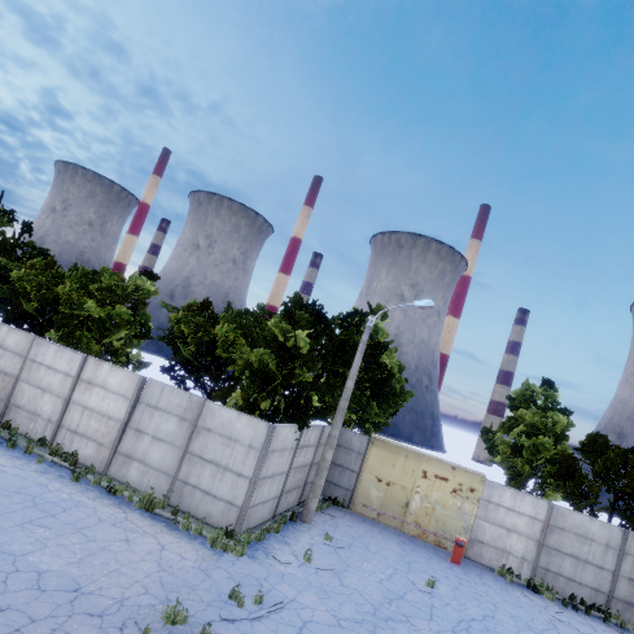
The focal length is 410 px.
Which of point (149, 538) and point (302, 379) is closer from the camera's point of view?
point (149, 538)

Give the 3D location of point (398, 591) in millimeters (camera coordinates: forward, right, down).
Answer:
(12740, 2649, 8892)

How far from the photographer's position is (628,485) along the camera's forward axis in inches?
746

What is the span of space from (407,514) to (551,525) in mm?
6414

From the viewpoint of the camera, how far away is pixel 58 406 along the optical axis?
1643 centimetres

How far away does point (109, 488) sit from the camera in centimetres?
1377

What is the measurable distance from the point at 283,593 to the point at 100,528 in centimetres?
521

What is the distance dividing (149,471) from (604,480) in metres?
21.1

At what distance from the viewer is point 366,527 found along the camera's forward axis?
18.5 metres

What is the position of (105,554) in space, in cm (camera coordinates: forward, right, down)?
(1008, -509, 579)

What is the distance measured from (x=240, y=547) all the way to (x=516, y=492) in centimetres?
1328

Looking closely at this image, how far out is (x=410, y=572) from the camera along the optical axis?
1464 centimetres

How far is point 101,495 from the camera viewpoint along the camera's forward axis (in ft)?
43.8

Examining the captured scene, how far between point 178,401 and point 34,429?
6.14 m

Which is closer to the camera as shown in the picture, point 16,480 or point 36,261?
point 16,480

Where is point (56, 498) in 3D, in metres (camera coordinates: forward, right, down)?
(12.25, -7.51, 5.32)

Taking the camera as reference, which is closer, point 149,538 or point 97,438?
point 149,538

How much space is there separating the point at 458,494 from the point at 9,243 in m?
30.1

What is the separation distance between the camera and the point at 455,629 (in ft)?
37.3

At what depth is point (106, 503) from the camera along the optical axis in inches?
507

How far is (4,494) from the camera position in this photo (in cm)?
1158

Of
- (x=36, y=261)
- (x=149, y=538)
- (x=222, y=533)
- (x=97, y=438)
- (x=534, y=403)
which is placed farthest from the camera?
(x=534, y=403)

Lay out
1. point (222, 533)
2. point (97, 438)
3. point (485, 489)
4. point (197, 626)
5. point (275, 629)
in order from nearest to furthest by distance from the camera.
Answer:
point (197, 626) → point (275, 629) → point (222, 533) → point (97, 438) → point (485, 489)
